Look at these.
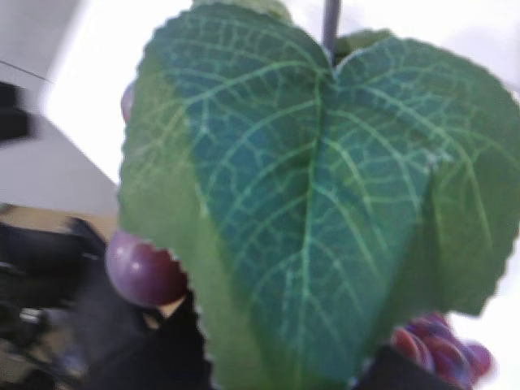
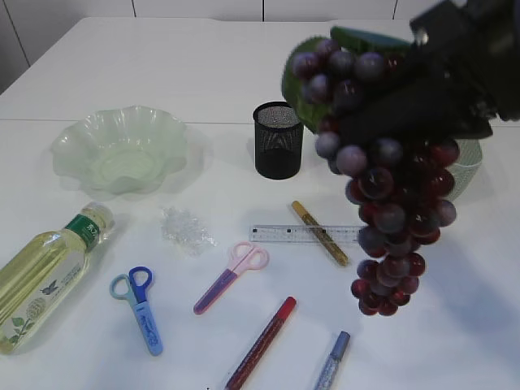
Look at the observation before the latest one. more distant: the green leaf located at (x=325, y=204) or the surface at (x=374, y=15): The surface at (x=374, y=15)
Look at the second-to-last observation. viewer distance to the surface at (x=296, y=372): 5.6 cm
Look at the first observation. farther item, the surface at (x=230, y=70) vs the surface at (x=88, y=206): The surface at (x=88, y=206)
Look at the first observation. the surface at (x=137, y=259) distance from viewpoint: 7.8 cm
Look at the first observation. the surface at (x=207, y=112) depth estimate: 6.3 cm
